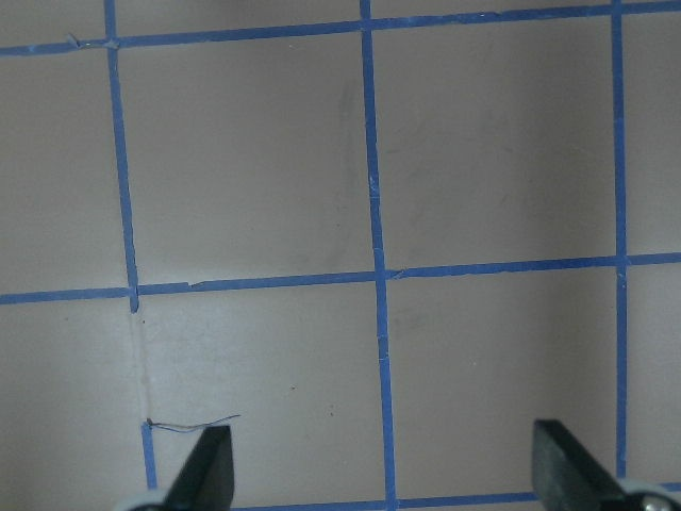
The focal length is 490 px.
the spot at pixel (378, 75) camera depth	18.5 in
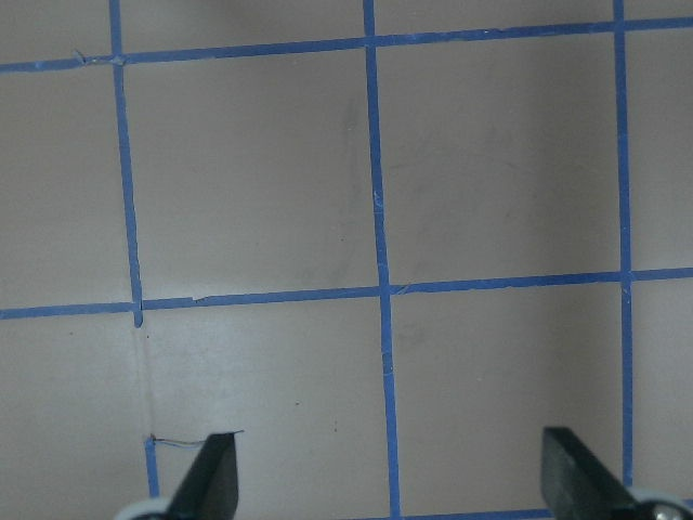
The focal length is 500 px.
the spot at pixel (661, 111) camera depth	18.9 in
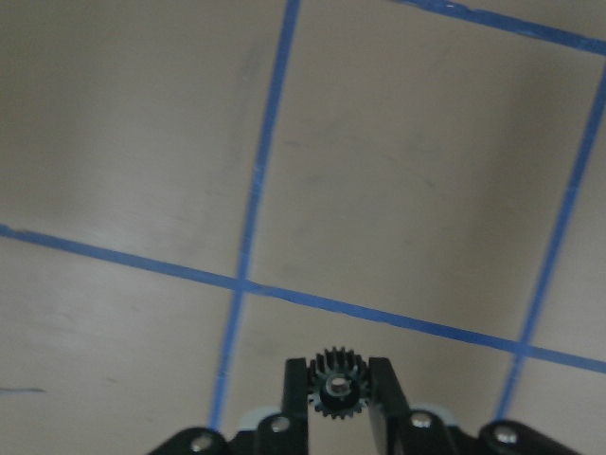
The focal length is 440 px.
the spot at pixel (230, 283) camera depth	14.2 in
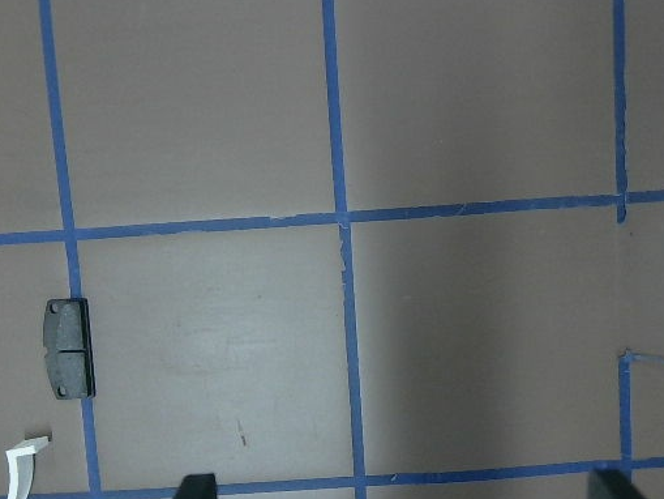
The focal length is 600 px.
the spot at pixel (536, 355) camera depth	20.7 in
